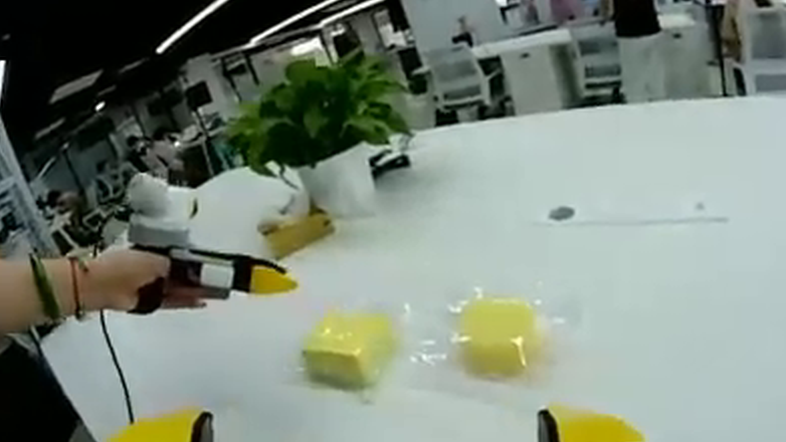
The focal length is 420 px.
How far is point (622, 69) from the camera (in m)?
2.366
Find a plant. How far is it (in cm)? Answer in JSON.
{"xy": [324, 111], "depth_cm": 77.8}
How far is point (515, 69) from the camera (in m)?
2.944
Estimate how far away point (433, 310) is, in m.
0.500
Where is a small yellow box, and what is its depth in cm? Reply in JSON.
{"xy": [352, 346], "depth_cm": 42.1}
